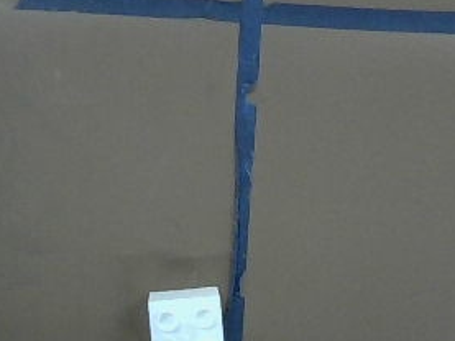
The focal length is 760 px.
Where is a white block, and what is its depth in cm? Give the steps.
Position in the image: (184, 315)
Opposite edges: (152, 332), (222, 326)
Span in pixels = sqrt((222 - 152)^2 + (332 - 326)^2) = 70 px
Actual span: about 3.1 cm
Distance from the camera = focal length * actual span / span in pixels = 760 * 3.1 / 70 = 33.7 cm
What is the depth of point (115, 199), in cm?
34.9
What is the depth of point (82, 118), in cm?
34.6
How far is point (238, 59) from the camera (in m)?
0.346
